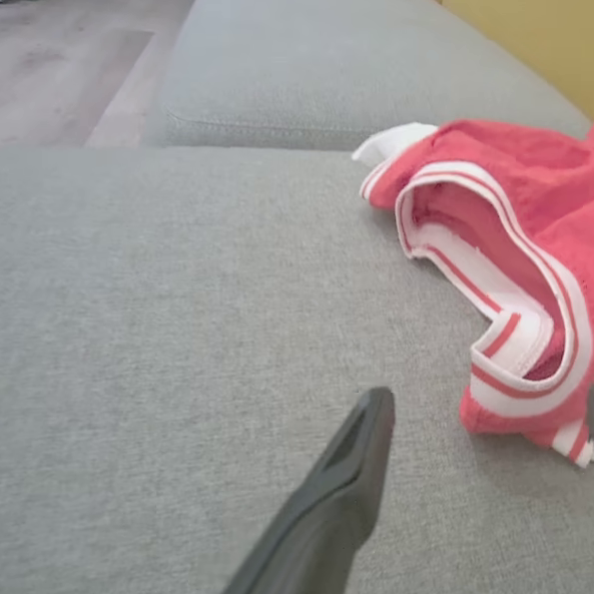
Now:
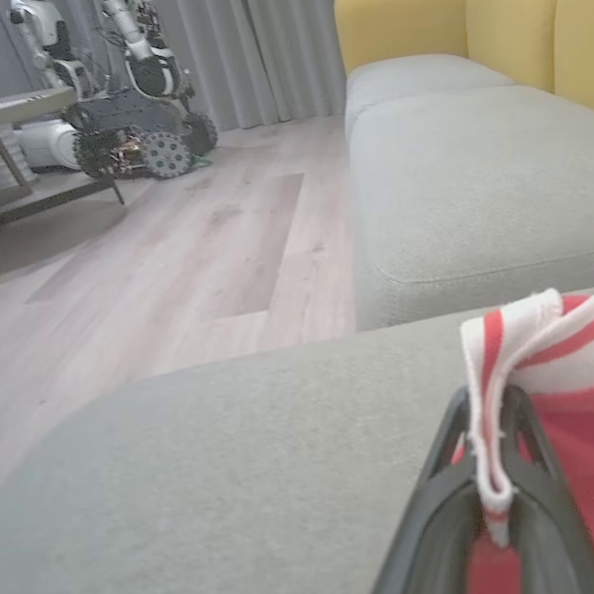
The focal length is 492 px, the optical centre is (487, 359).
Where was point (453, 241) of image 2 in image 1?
[252, 90]
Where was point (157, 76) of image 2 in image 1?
out of view
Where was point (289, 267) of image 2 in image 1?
[108, 128]
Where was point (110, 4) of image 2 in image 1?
out of view
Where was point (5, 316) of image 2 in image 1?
out of view
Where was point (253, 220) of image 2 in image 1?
[76, 70]
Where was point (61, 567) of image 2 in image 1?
out of view
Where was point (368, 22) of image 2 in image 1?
out of view
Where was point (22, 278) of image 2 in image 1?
out of view
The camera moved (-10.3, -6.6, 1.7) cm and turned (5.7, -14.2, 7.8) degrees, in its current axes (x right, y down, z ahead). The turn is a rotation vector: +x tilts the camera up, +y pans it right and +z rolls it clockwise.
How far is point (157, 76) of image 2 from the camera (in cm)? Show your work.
Match in image 1: out of view, so can't triangulate
Estimated depth ≈ 216.2 cm
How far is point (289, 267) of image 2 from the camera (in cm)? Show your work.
Match in image 1: (108, 128)
Lens distortion: too large to triangulate
Estimated depth ≈ 134.3 cm
